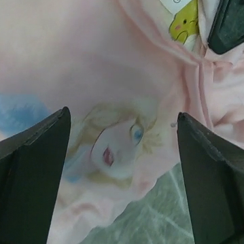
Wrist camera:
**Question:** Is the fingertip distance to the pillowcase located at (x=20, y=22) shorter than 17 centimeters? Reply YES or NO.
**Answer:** YES

